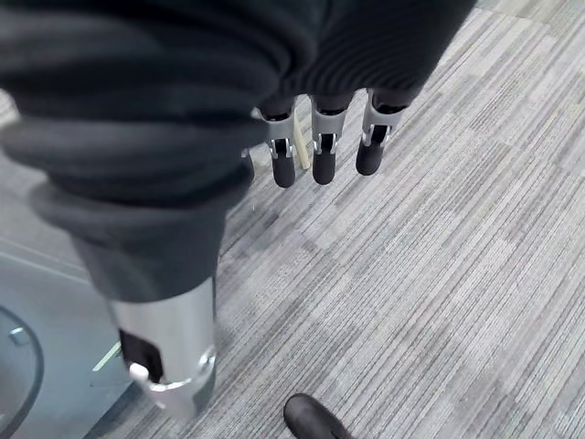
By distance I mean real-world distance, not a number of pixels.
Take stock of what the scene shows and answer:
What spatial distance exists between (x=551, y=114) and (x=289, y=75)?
3.217 feet

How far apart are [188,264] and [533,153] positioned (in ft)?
2.967

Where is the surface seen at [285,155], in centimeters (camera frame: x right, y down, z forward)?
(0.4, -4.7, 17.3)

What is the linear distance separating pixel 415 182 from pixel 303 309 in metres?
0.408

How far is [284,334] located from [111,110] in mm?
600

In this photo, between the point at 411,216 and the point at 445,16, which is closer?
the point at 445,16

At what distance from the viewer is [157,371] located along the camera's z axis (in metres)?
0.071

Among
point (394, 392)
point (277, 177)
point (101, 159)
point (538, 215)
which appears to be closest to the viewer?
point (101, 159)

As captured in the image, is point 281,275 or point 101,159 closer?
point 101,159

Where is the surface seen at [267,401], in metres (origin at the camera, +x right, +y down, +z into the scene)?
(-0.022, 0.321, 0.552)

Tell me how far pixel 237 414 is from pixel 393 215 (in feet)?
1.750

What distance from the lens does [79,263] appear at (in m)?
0.368

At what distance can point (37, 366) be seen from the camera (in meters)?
0.380

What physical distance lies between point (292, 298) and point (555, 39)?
1093 millimetres

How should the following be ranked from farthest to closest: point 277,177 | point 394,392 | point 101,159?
point 394,392 > point 277,177 > point 101,159

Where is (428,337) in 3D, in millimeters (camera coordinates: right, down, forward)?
(286, 200, 554)

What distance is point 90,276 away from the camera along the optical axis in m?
0.061

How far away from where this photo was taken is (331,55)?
74 mm

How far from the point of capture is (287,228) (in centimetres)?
71.1

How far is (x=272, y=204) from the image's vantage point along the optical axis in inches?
29.69

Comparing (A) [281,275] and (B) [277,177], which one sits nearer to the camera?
(B) [277,177]

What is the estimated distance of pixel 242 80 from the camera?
5.5 cm

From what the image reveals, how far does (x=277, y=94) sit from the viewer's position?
0.308ft
